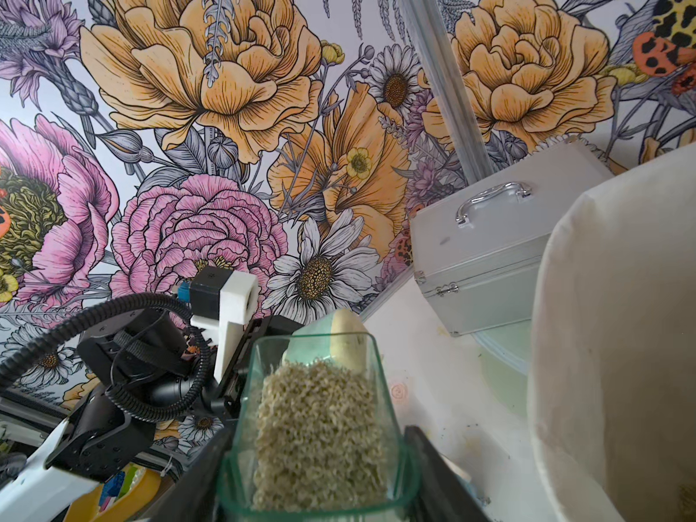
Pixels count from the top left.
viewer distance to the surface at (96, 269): 47.5 cm
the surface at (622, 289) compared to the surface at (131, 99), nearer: The surface at (622, 289)
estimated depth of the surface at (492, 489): 38.5 cm
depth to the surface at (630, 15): 37.7 cm
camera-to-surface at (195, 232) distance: 52.3 cm
